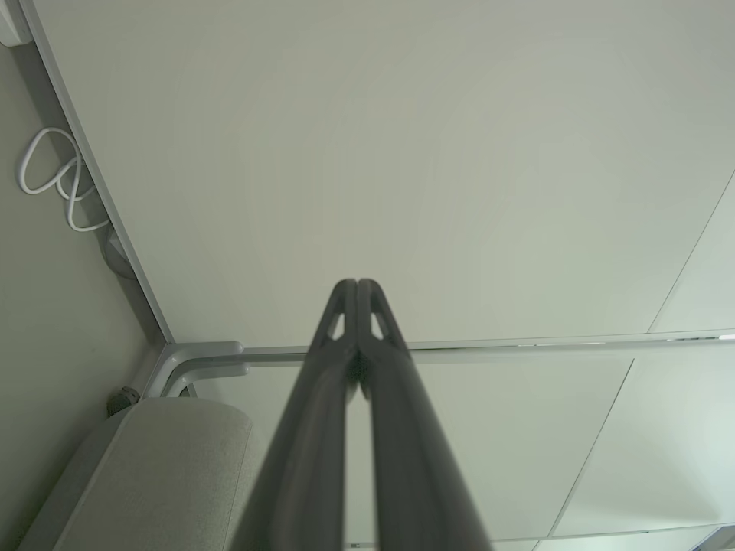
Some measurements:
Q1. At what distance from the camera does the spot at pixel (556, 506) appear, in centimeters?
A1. 144.3 cm

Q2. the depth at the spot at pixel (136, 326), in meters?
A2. 0.901 m

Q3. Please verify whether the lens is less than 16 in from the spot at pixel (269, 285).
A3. no

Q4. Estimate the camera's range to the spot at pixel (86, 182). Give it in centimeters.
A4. 72.7 cm

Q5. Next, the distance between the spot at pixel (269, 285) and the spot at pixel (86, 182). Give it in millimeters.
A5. 414 mm

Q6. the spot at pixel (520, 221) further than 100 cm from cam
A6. no

